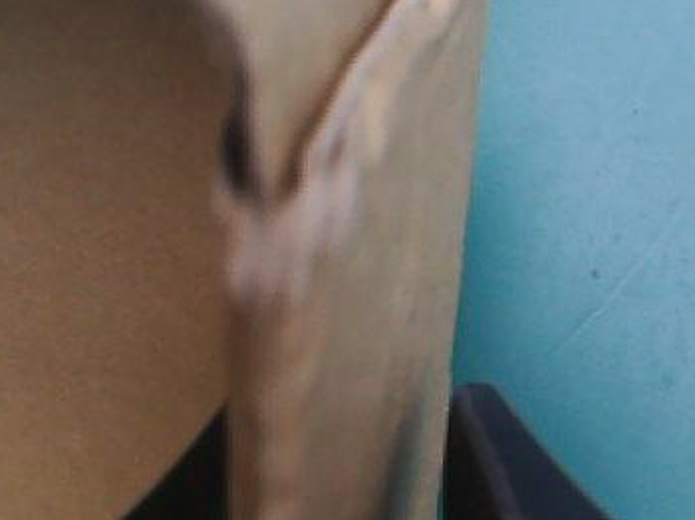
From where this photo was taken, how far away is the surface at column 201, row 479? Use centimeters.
9.5 cm
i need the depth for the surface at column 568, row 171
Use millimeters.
227 mm
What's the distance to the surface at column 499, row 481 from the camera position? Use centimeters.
9.5 cm
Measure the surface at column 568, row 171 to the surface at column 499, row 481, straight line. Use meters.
0.143 m
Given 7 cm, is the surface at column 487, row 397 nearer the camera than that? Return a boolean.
false
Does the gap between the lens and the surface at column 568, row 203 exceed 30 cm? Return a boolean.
false
